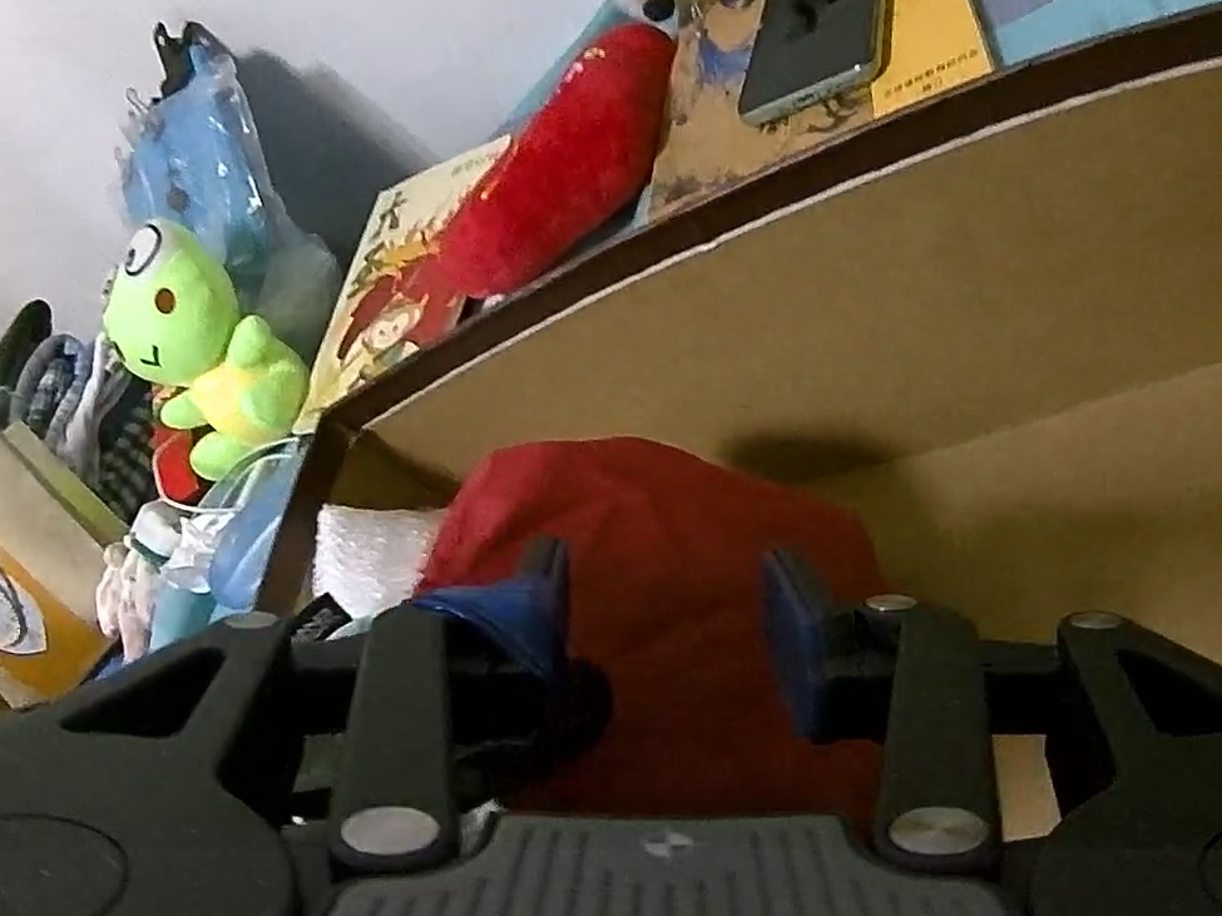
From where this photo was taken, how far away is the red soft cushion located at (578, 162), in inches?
Maybe 18.4in.

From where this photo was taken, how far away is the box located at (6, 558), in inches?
Maybe 22.8in.

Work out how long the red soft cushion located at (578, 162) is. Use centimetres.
18.5cm end to end.

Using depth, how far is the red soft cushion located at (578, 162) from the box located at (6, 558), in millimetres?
Looks like 554mm.

